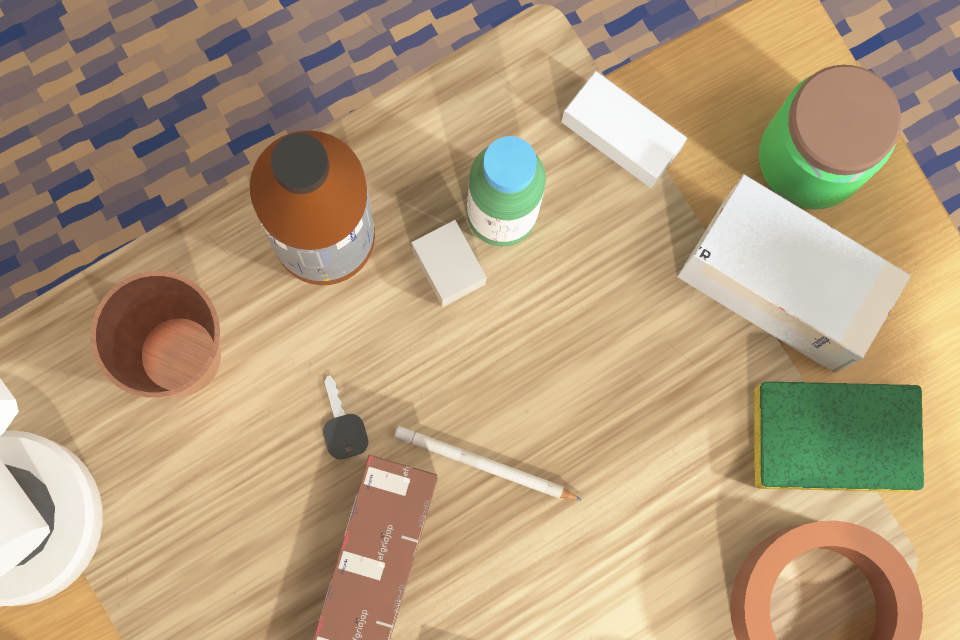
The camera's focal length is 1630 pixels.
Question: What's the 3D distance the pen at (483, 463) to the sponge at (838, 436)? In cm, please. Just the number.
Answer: 21.9

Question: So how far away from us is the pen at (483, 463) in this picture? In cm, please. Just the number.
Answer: 101.0

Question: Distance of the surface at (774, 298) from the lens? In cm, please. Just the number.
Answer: 96.9

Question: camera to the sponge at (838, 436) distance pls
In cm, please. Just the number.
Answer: 100.0

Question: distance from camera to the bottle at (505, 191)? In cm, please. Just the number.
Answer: 92.9

